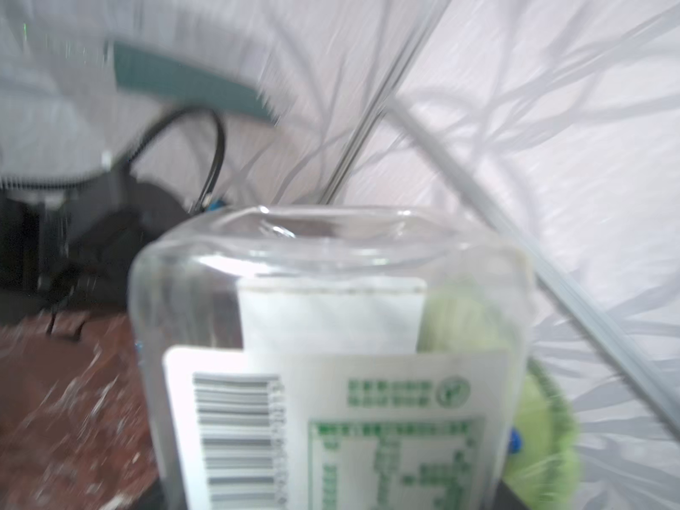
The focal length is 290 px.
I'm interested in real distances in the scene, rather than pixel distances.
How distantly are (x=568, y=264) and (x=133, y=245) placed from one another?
0.61 m

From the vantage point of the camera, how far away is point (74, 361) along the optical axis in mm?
417

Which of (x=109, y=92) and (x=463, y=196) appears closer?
(x=109, y=92)

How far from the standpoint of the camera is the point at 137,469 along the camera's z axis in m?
0.38

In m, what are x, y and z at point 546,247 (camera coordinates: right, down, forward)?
(0.360, -0.013, 0.524)

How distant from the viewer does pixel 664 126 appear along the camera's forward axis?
1.359 ft

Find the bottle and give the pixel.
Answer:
(325, 353)

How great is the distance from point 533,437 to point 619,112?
1.491 feet

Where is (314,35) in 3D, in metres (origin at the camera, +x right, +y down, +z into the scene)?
(-0.048, -0.377, 0.527)

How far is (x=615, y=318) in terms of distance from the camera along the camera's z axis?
473 millimetres

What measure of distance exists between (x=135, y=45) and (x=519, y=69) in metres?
0.62

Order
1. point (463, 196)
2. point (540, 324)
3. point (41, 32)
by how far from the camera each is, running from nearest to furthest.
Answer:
1. point (41, 32)
2. point (540, 324)
3. point (463, 196)

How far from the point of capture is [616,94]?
0.44 meters

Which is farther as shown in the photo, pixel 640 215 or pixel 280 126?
pixel 280 126

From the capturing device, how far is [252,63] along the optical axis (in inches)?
19.85

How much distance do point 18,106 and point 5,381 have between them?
35.9 centimetres

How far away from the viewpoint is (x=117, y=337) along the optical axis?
1.517ft

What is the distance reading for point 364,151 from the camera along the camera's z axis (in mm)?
783
